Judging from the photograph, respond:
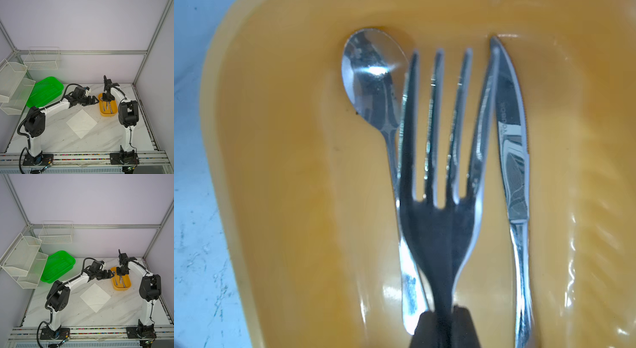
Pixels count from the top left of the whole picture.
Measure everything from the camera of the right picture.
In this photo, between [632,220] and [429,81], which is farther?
[429,81]

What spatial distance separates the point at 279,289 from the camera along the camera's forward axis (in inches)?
5.16

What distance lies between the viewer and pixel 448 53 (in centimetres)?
14.3

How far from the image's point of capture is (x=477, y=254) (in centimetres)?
16.8

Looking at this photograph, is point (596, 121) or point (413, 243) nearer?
point (413, 243)

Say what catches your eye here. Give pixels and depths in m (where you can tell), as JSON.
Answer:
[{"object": "fork", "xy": [437, 222]}, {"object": "yellow tub", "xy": [249, 178], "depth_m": 0.117}]

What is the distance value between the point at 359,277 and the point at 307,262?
0.04m

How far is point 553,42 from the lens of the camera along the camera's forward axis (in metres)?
0.13

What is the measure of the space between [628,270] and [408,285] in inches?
4.63

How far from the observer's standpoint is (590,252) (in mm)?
149

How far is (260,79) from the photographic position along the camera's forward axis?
113mm

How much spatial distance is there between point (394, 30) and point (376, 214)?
0.09 metres

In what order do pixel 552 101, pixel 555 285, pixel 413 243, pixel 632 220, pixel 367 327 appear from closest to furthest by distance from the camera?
pixel 413 243
pixel 632 220
pixel 552 101
pixel 555 285
pixel 367 327

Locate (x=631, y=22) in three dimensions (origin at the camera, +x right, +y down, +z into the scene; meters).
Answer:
(0.077, -0.048, 0.086)

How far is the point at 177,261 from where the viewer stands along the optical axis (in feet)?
0.67

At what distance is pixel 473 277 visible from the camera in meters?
0.17

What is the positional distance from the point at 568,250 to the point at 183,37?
24.0 cm

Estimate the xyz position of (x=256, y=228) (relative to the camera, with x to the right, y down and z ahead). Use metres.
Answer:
(-0.056, 0.019, 0.120)
